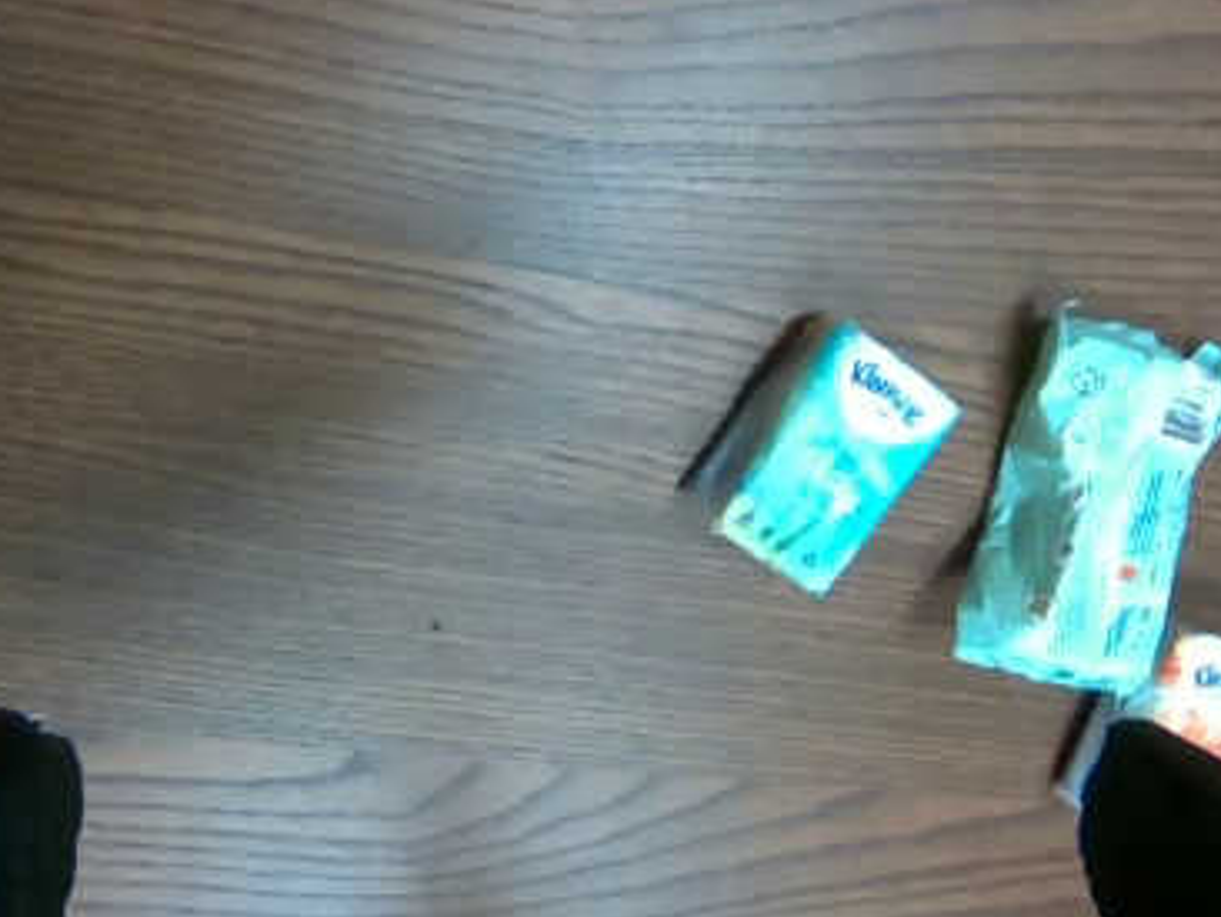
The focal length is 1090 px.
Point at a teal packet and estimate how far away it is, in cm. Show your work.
Position in the image: (1125, 408)
Opposite edges: (1041, 677), (1150, 334)
Apparent size = sqrt((1150 - 1041)**2 + (677 - 334)**2) = 360 px
Real size ~ 11.5 cm
Depth = focal length * real size / apparent size = 1090 * 11.5 / 360 = 34.8 cm
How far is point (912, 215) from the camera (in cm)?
34.7
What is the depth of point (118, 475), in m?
0.32
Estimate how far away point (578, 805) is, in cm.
36.5
